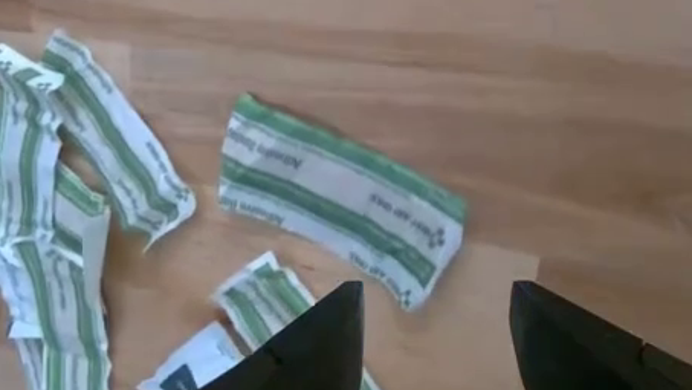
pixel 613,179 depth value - 4.5 in
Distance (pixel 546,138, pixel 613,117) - 0.6 in
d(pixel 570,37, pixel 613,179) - 1.4 in
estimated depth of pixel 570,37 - 4.5 in
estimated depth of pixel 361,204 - 5.8 in
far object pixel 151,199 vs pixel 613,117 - Pixel 151,199
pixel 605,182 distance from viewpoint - 4.6 in
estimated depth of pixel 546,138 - 4.8 in
